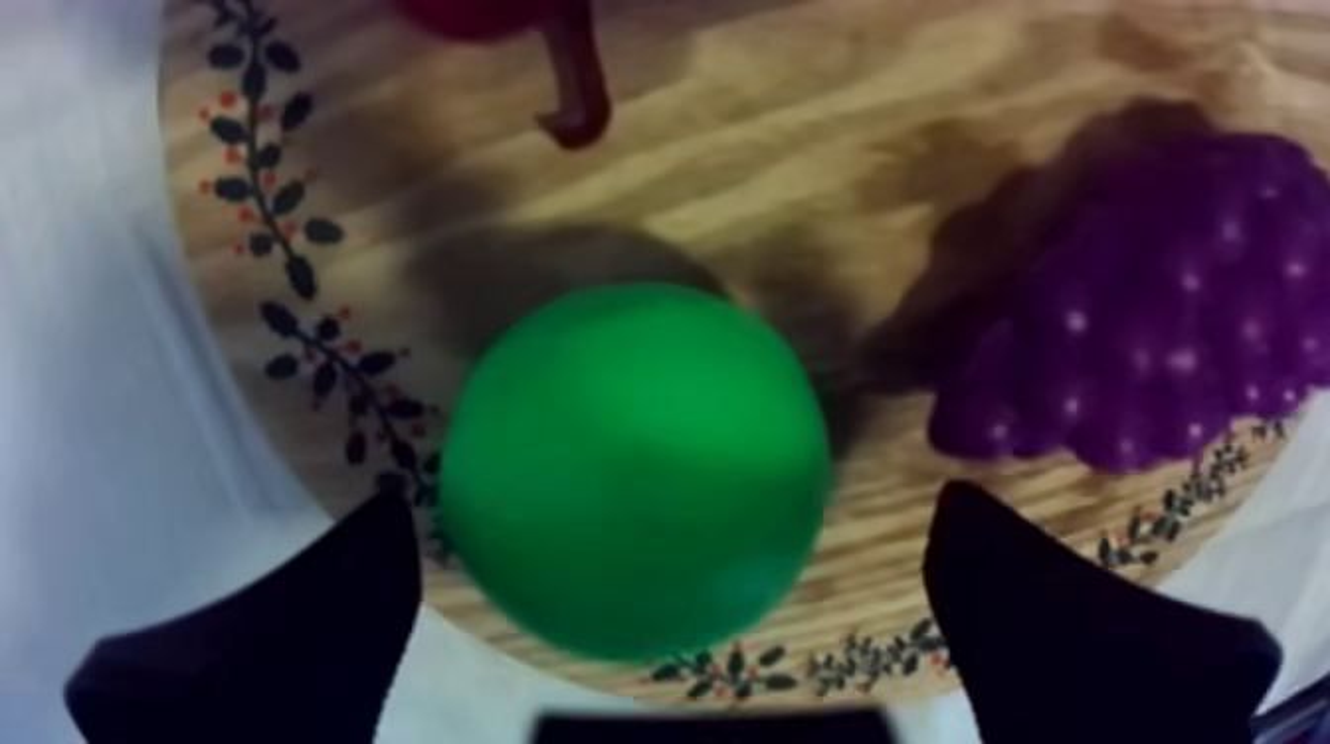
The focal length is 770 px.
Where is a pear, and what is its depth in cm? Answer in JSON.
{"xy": [630, 446], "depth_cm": 13.0}
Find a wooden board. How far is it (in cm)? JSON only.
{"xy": [673, 167], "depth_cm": 15.5}
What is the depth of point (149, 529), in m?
0.178
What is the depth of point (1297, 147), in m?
0.122
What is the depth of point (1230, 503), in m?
0.196
